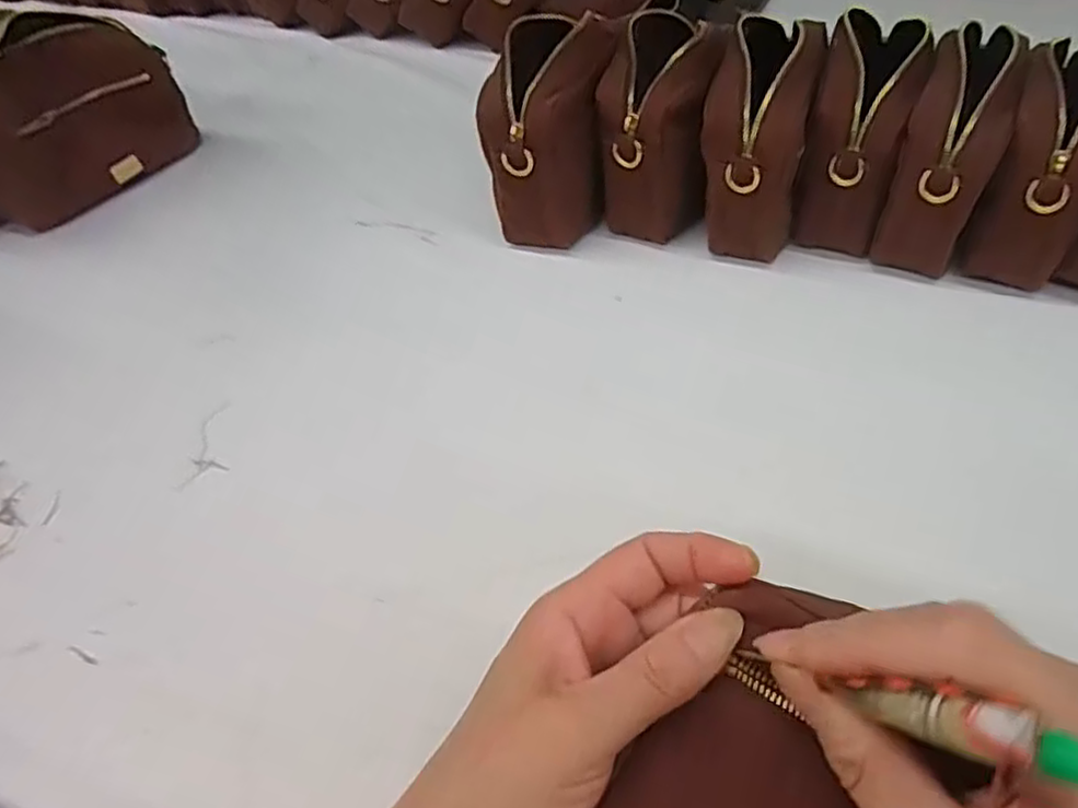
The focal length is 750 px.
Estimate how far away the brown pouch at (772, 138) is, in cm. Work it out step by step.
Edge pixels: (777, 21), (729, 258)
True size ≈ 18.1 cm
Size in pixels = √((777 − 729)² + (258 − 21)²) = 242 px
Distance = focal length × true size / size in pixels = 750 × 18.1 / 242 = 56.1 cm
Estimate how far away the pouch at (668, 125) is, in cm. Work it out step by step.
Edge pixels: (669, 9), (634, 238)
True size ≈ 18.2 cm
Size in pixels = √((669 − 634)² + (238 − 9)²) = 232 px
Distance = focal length × true size / size in pixels = 750 × 18.2 / 232 = 58.8 cm
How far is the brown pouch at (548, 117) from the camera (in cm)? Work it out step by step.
Edge pixels: (552, 13), (528, 246)
True size ≈ 18.1 cm
Size in pixels = √((552 − 528)² + (246 − 13)²) = 234 px
Distance = focal length × true size / size in pixels = 750 × 18.1 / 234 = 58.0 cm
